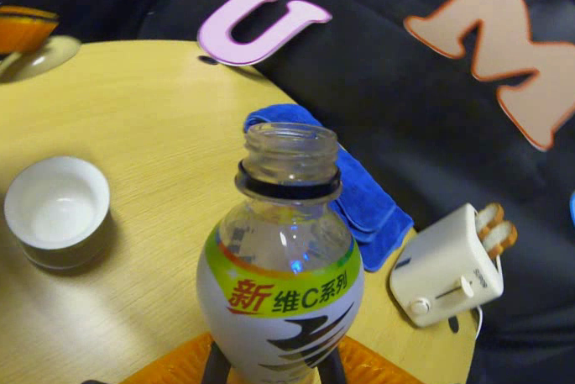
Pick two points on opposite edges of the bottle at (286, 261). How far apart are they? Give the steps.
True span ≈ 5.6 cm
Endpoints: (197, 279), (357, 247)
Span in pixels = sqrt((357 - 197)^2 + (279 - 247)^2) = 163 px
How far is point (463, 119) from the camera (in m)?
0.399
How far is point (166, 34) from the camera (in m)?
0.625
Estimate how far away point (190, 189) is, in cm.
30.1
